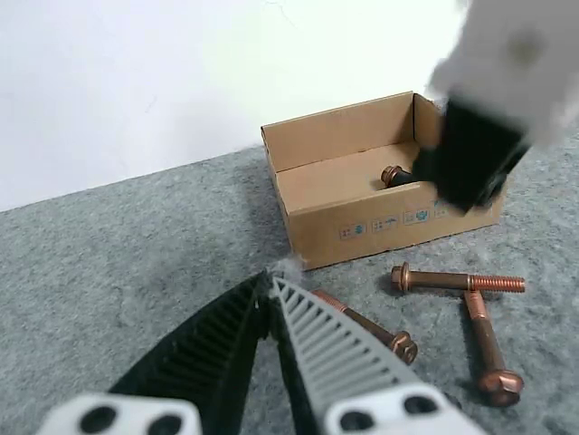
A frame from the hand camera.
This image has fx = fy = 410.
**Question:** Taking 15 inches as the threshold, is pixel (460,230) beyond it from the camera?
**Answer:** no

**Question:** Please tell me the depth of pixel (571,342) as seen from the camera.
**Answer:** 8.5 inches

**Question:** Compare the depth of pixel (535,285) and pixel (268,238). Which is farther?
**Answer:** pixel (268,238)

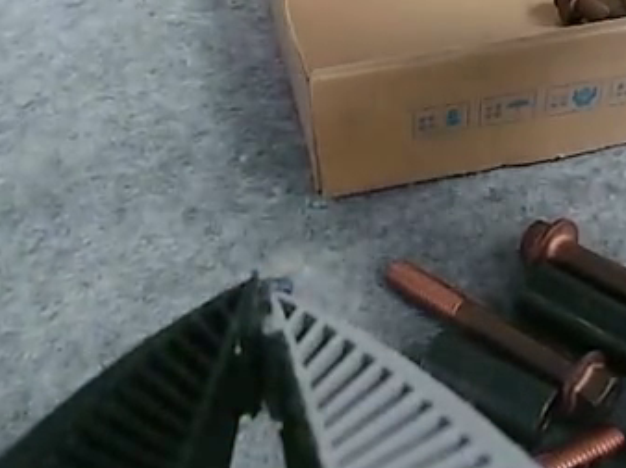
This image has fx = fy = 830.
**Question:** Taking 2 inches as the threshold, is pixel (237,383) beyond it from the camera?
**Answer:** yes

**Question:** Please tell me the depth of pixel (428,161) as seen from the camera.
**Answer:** 11.0 inches

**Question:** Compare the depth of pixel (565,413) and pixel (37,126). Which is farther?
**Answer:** pixel (37,126)

